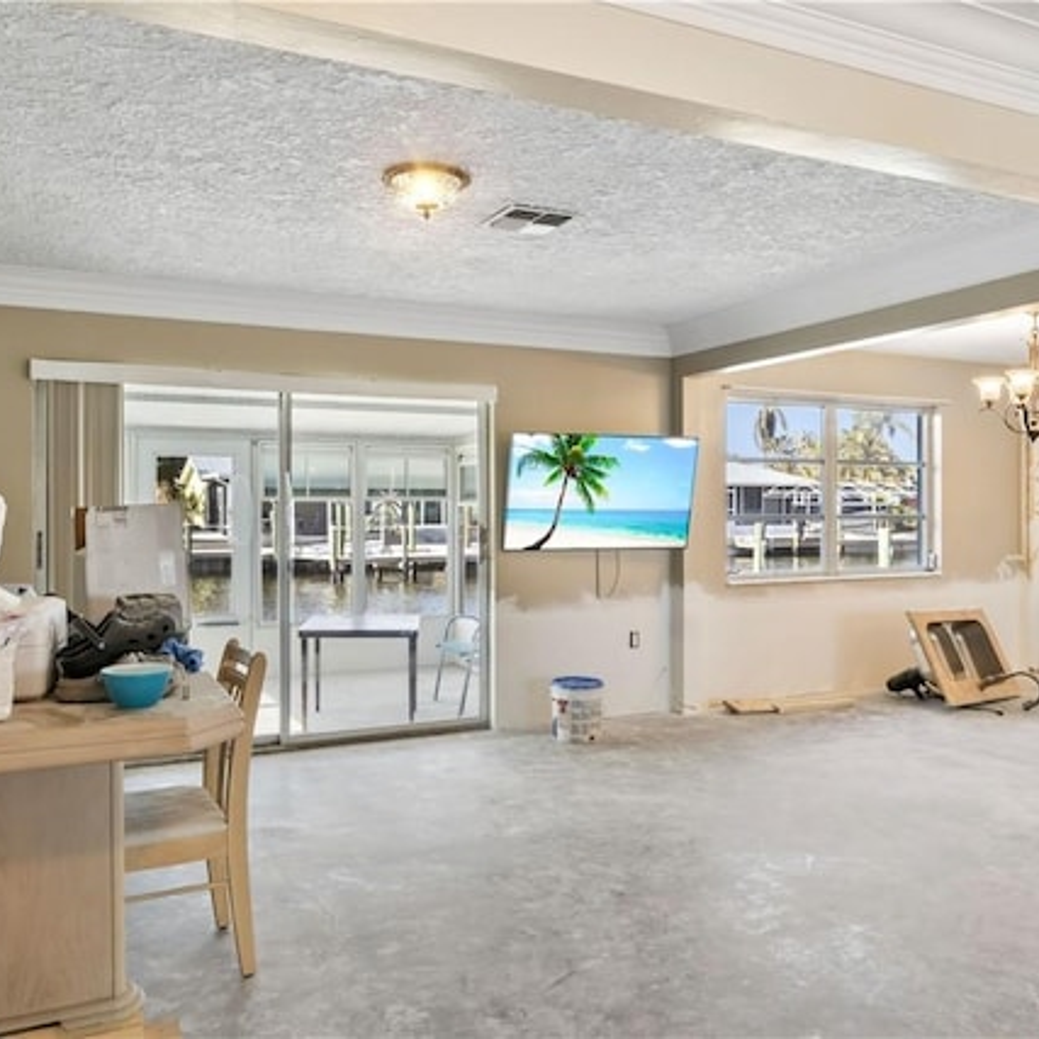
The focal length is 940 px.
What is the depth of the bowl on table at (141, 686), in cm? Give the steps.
Endpoints: (100, 682), (173, 678)
True span ≈ 14.1 cm
Span in the image = √((173 - 100)² + (682 - 678)²) = 73 px
Distance = focal length × true span / span in the image = 940 × 14.1 / 73 = 181.6 cm
